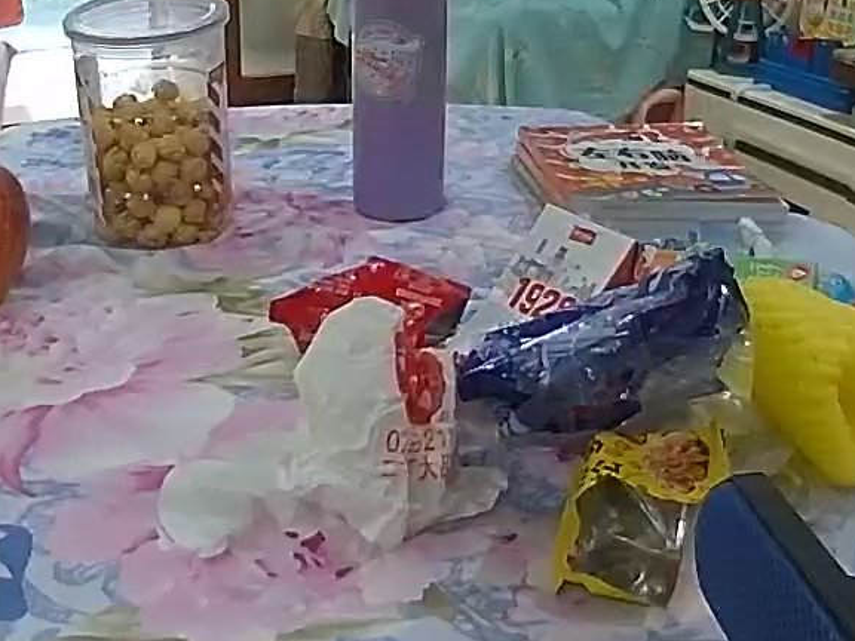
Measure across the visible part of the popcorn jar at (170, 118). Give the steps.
Actual size ≈ 9.5 cm
Opposite edges: (81, 120), (226, 117)
Apparent size = √((226 − 81)² + (120 − 117)²) = 145 px
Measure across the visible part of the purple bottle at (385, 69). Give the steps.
Actual size ≈ 6.1 cm
Opposite edges: (352, 69), (446, 69)
Apparent size = 446 − 352 = 94 px
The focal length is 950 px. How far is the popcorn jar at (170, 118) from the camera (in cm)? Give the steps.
Depth = focal length × actual size ÷ apparent size = 950 × 9.5 ÷ 145 = 62.2 cm
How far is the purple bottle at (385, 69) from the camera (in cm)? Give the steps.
Depth = focal length × actual size ÷ apparent size = 950 × 6.1 ÷ 94 = 61.6 cm
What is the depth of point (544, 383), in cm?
35.8
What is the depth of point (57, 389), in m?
0.45
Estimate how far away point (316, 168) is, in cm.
73.8
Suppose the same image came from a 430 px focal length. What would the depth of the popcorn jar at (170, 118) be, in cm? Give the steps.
Depth = focal length × actual size ÷ apparent size = 430 × 9.5 ÷ 145 = 28.2 cm
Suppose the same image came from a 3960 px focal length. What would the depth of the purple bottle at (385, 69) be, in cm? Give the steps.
Depth = focal length × actual size ÷ apparent size = 3960 × 6.1 ÷ 94 = 257.0 cm
